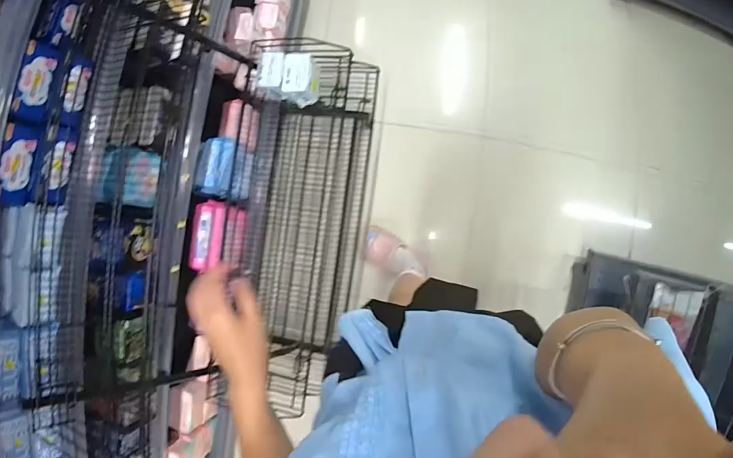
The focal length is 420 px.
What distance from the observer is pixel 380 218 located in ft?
4.53

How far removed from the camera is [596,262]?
1.14m

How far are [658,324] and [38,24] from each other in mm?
1042

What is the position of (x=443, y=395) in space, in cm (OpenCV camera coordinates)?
(6.1, 12.5, 29.8)

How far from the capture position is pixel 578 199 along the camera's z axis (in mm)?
1281

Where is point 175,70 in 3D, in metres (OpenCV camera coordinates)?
(-0.449, -0.392, 0.886)

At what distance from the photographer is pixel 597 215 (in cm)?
129.2

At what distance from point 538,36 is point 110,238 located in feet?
4.44

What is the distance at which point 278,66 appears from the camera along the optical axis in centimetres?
92.4

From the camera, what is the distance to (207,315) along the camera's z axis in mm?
419

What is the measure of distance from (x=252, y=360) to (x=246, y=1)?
1.20 metres

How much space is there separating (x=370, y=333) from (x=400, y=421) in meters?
0.24

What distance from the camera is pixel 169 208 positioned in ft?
3.13

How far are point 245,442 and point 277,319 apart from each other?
83.4 cm

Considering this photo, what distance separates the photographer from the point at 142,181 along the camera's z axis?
0.88 m

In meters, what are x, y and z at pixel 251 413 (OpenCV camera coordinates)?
(-0.118, 0.196, 0.402)

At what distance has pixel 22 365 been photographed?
53.6 cm
